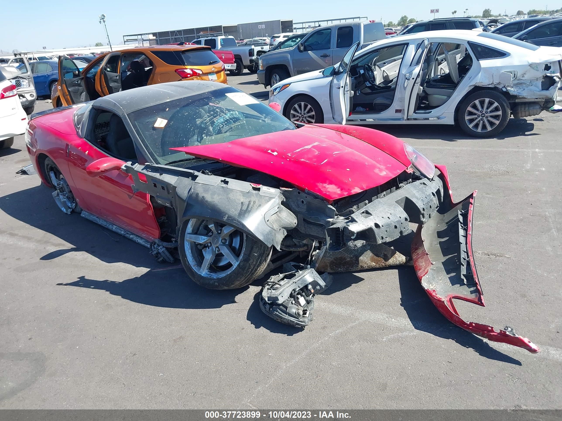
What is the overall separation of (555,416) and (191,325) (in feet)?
7.55

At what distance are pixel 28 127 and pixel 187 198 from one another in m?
3.78

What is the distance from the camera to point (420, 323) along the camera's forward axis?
3029mm

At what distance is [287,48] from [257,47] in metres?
6.30

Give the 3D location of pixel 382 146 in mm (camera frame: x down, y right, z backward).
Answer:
(-609, 955, -4078)

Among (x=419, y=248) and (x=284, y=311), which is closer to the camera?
(x=284, y=311)

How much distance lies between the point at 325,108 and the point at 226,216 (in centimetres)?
543

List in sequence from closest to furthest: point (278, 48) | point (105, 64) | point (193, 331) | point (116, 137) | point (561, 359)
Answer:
point (561, 359)
point (193, 331)
point (116, 137)
point (105, 64)
point (278, 48)

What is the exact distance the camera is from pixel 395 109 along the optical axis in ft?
25.9

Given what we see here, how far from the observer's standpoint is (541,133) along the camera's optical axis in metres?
7.69

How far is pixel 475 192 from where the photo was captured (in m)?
3.85

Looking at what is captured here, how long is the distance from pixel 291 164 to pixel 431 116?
516 centimetres

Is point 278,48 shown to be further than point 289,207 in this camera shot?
Yes

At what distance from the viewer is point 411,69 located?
24.6ft

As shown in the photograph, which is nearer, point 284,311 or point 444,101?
point 284,311

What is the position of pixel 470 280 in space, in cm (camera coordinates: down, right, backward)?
(49, 133, -303)

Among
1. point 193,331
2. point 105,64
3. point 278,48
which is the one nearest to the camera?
point 193,331

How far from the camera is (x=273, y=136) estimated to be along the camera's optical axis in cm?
408

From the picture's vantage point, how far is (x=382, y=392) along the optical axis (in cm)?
246

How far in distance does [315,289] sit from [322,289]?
6cm

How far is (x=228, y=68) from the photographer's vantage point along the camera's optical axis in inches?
812

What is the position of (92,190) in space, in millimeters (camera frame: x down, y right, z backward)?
(-208, -2004, -4598)

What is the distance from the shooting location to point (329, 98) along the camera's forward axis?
7848 mm
